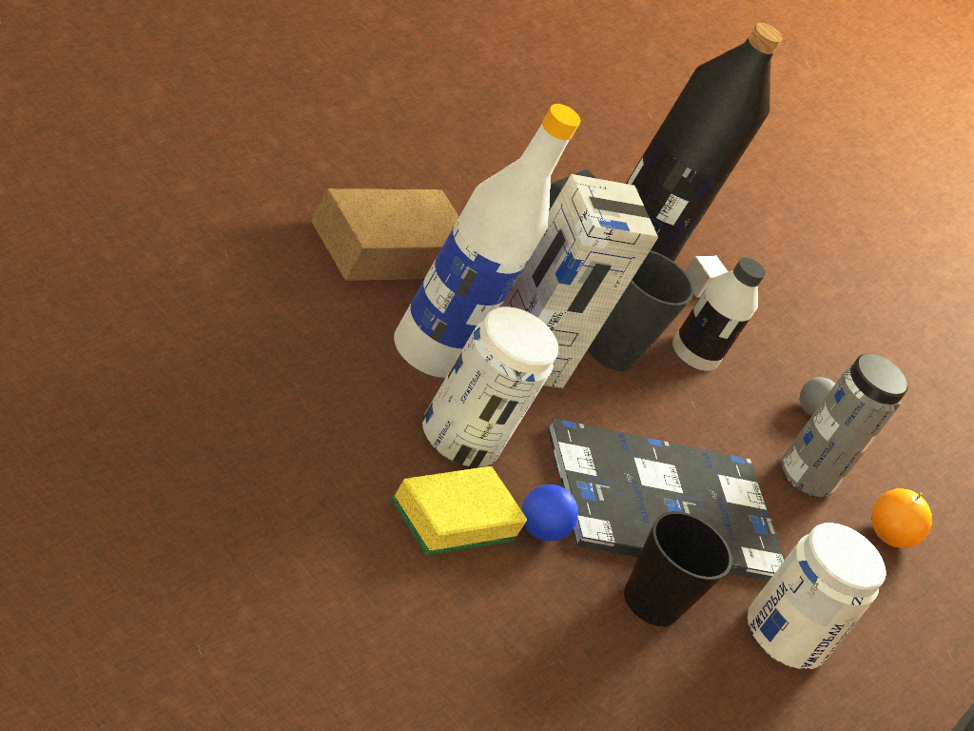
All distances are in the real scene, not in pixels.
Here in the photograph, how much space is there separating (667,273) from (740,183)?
0.414m

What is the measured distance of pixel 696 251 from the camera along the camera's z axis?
2.682 m

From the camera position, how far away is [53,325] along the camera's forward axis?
2.142 m

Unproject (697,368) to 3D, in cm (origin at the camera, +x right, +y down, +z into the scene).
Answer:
(21.9, 0.3, 252.1)

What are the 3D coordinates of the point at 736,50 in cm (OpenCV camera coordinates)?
(25.2, -31.7, 244.8)

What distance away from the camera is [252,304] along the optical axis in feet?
7.490

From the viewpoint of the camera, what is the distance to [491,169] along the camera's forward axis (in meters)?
2.622

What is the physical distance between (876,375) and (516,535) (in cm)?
42.0

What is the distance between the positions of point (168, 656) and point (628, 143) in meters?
1.072

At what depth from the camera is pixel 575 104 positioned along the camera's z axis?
279.6cm

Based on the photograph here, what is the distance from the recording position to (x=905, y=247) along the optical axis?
2.886m

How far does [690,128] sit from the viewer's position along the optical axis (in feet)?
8.110

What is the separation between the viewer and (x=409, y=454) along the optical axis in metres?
2.225

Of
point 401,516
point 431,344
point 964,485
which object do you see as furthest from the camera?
point 964,485

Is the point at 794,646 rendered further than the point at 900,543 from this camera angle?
No

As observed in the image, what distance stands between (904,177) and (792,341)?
0.465 metres

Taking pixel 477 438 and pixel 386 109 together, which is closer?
pixel 477 438
